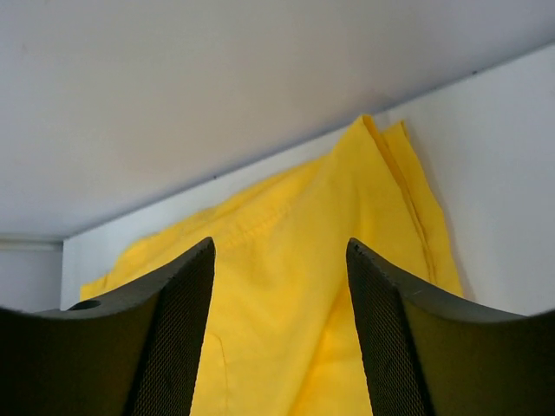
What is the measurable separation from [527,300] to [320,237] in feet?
0.574

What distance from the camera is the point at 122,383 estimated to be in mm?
63

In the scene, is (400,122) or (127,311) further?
(400,122)

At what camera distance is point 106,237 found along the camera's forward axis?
0.547m

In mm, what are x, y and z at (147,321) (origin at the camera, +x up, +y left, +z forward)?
(-27, 31, 73)

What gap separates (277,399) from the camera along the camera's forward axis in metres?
0.322

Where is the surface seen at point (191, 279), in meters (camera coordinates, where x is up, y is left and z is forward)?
(-0.024, 0.029, 0.102)

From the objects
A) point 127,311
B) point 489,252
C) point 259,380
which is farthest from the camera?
point 259,380

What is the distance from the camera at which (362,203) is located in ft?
1.027

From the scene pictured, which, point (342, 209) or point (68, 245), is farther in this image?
point (68, 245)

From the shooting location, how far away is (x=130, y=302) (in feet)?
0.234

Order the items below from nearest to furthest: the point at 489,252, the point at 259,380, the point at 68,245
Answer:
the point at 489,252 < the point at 259,380 < the point at 68,245

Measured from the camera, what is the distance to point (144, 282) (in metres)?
0.089

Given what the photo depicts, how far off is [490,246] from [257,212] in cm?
23.2

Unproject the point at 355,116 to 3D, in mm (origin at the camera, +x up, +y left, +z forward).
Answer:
(84, -69, 326)

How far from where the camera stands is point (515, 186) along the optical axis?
0.792 ft

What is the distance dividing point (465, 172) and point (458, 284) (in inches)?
3.49

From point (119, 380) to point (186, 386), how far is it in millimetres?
42

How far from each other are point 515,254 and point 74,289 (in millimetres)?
687

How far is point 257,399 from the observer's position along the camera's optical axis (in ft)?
1.108

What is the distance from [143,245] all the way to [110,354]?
0.479 meters

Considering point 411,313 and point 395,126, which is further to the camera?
point 395,126

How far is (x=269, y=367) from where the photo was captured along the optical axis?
0.341 m
